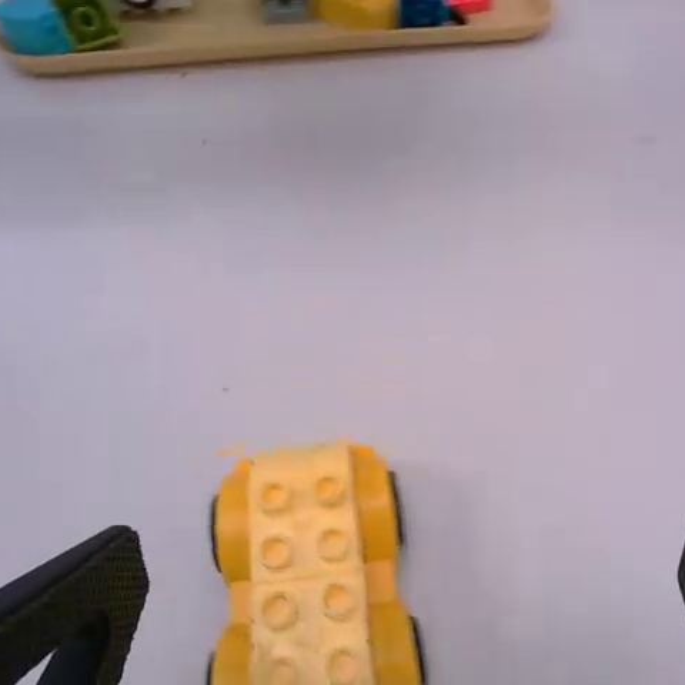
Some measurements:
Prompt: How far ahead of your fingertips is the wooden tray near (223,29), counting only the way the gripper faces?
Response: About 38.1cm.

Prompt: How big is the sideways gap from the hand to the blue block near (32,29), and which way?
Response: 22.6cm left.

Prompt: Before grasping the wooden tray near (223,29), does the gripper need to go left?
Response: Yes.

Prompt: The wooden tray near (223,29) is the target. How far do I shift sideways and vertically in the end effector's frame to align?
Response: 13.2cm left, 10.5cm up.

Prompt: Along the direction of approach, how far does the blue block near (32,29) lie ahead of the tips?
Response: About 31.0cm.

